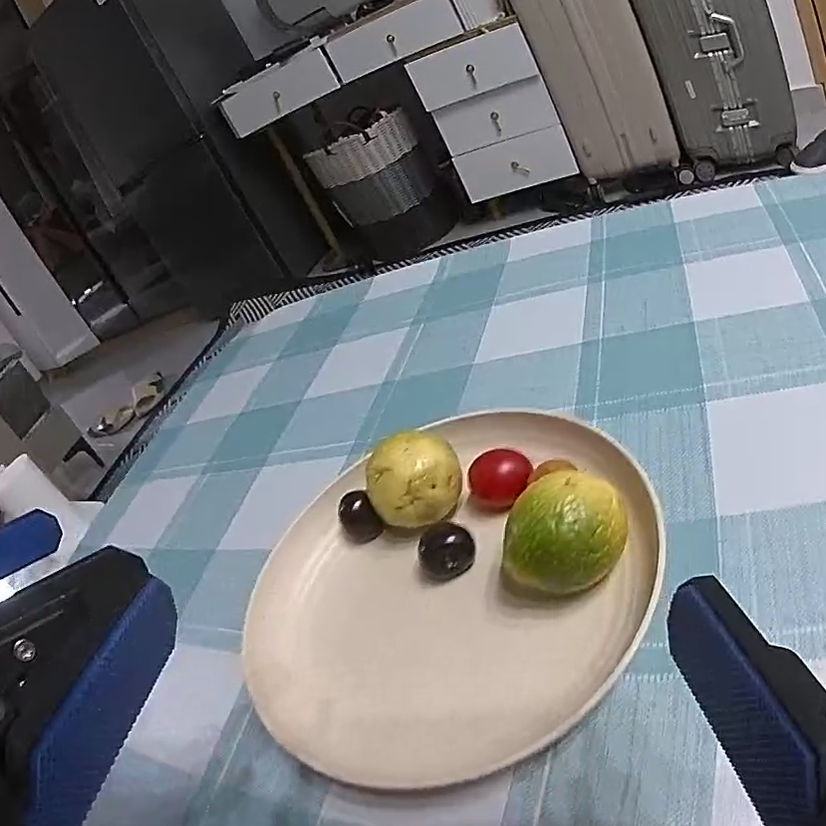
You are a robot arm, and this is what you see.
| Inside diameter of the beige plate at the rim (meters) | 0.19 m |
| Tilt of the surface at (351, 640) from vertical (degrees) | 89 deg |
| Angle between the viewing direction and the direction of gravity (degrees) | 58 deg |
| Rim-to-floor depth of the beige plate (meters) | 0.02 m |
